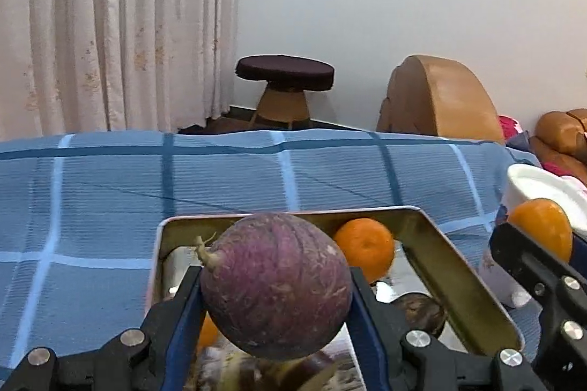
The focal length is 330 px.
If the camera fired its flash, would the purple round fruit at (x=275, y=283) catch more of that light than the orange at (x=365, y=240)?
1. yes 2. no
1.
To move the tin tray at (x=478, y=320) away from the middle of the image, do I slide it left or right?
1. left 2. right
2.
